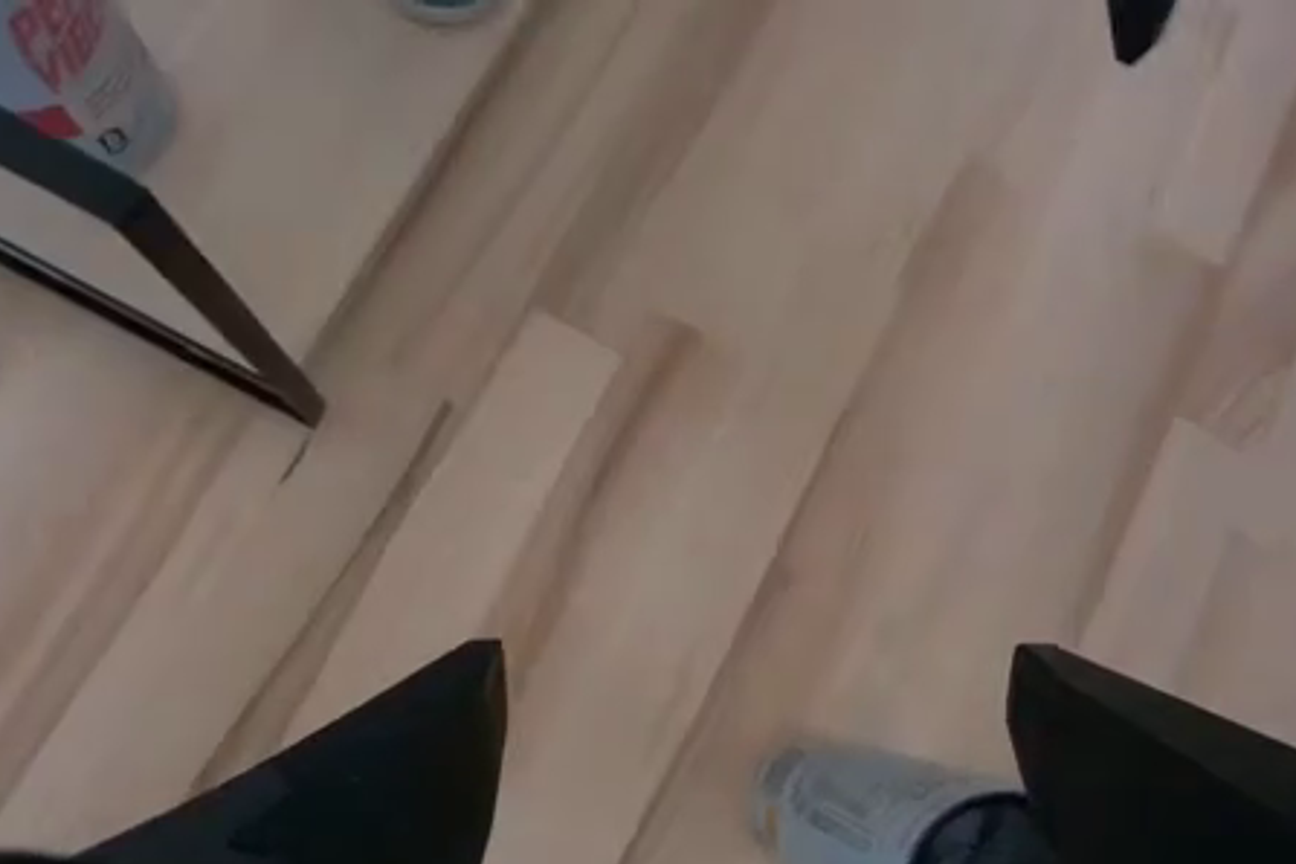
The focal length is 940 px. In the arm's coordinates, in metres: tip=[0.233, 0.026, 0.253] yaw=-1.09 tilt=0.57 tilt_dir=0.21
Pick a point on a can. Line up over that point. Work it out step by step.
Can: at (903, 836)
Spot straight below the gripper: (606, 715)
Offset right in the image ≈ 0.063 m
Offset up in the image ≈ -0.031 m
Image right, in the arm's axes = (cos(yaw), sin(yaw)) = (cos(-1.09), sin(-1.09)) = (0.462, -0.887)
Image up, in the arm's axes = (-sin(yaw), cos(yaw)) = (0.887, 0.462)
Move = offset right * image right + offset up * image up = 0.063 * (0.462, -0.887) + (-0.031) * (0.887, 0.462) = (0.002, -0.070) m
New position = tip + move = (0.233, 0.026) + (0.002, -0.070) = (0.235, -0.044) m
Length of the move = sqrt(0.002^2 + (-0.070)^2) = 0.070 m
Lined up to begin with (within 0.02 m)? 0.070 >= 0.02, so no
